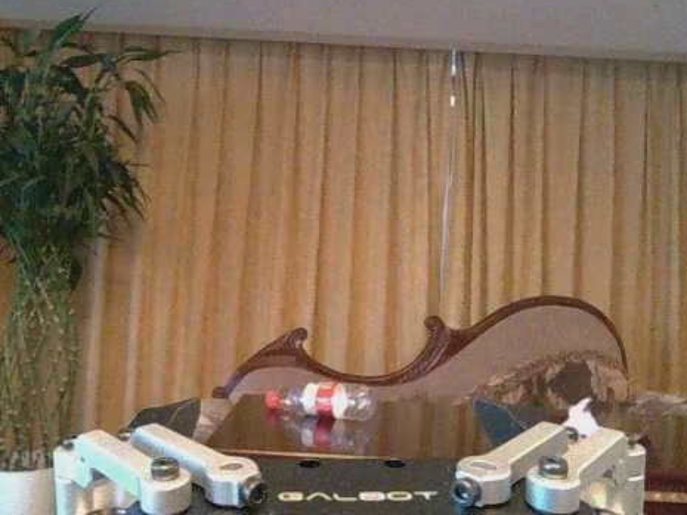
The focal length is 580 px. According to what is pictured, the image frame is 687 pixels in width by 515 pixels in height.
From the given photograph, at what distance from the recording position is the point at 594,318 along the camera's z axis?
2445mm

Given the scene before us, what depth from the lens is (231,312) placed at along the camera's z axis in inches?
113.68

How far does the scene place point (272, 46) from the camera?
3.006 metres

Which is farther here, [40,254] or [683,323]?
[683,323]

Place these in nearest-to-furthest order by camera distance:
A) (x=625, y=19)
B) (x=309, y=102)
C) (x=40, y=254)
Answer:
1. (x=40, y=254)
2. (x=625, y=19)
3. (x=309, y=102)

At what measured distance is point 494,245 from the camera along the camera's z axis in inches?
118.89

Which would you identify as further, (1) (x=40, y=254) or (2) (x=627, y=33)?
(2) (x=627, y=33)

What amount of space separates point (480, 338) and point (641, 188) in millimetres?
1378

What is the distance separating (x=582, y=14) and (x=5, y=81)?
2335 millimetres

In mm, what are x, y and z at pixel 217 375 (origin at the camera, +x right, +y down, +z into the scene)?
(-628, 590, 2849)

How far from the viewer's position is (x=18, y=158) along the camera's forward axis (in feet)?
6.843

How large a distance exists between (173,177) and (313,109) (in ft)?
2.605

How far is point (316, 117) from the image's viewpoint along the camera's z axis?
298.6 centimetres

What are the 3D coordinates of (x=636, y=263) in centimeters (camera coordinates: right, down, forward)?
(150.2, 3.3, 307.0)

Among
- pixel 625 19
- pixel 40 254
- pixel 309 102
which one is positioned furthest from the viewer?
pixel 309 102

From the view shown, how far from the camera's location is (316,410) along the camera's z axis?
1014 millimetres

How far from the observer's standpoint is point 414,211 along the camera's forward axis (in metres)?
2.969

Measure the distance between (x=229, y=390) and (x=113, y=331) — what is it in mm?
901

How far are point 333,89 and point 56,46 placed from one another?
1.349m

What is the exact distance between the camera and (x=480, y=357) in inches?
93.72

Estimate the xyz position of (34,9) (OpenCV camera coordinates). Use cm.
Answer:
(-140.7, -113.2, 258.2)

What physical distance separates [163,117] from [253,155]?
49.6 centimetres

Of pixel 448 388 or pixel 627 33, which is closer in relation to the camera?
pixel 448 388
